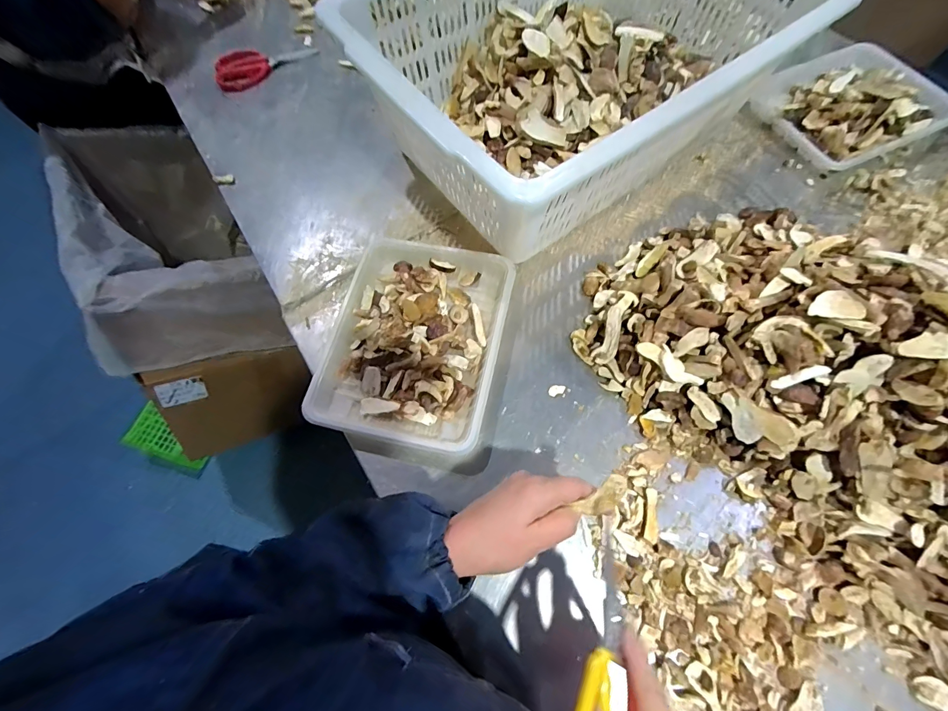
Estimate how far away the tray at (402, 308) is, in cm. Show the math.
Edge pixels: (425, 243), (386, 455)
True size across the view ≈ 26.2 cm
Size in the image = √((425 - 386)² + (455 - 243)²) = 216 px
Focal length ≈ 400 px
Distance from the camera = focal length · true size / size in the image = 400 · 26.2 / 216 = 48.5 cm
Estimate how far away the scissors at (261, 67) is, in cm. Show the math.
Edge pixels: (219, 87), (317, 48)
True size across the view ≈ 18.1 cm
Size in the image = √((317 - 219)² + (87 - 48)²) = 105 px
Distance from the camera = focal length · true size / size in the image = 400 · 18.1 / 105 = 69.0 cm
